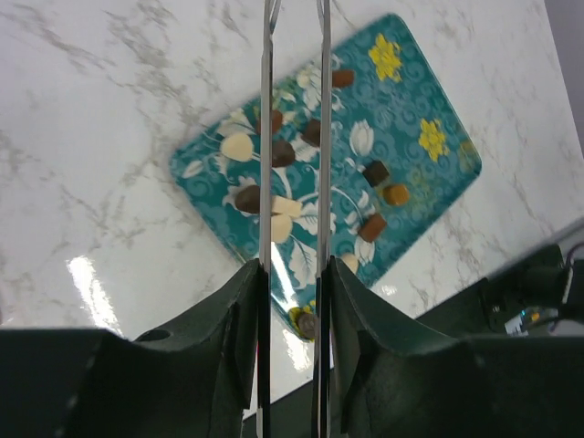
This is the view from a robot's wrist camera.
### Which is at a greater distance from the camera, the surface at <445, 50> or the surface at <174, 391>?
surface at <445, 50>

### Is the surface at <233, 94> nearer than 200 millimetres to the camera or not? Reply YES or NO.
NO

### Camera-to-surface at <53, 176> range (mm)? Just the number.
333

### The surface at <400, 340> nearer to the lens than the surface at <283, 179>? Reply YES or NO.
YES

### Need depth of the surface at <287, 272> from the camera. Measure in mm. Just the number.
417

